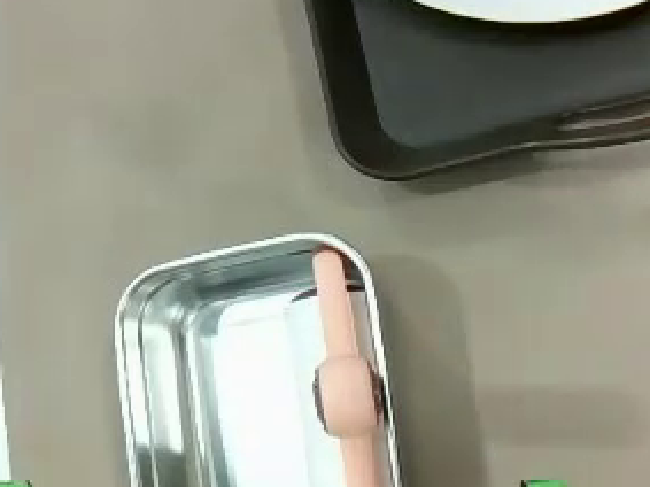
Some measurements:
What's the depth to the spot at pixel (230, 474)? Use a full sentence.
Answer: The spot at pixel (230, 474) lies at roughly 38.3 centimeters from the camera.
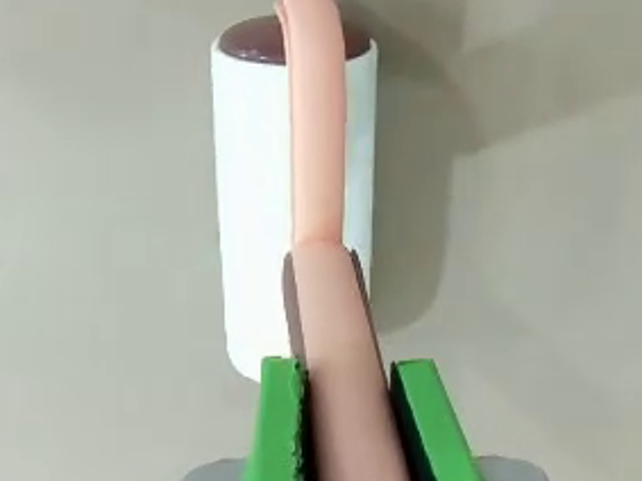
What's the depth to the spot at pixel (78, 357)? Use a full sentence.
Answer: The spot at pixel (78, 357) lies at roughly 35.4 centimeters from the camera.
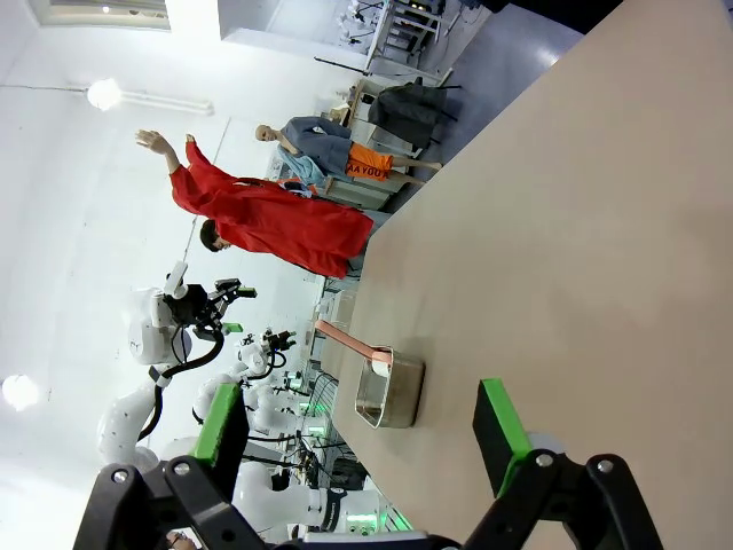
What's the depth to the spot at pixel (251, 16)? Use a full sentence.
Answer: The spot at pixel (251, 16) lies at roughly 340.7 centimeters from the camera.
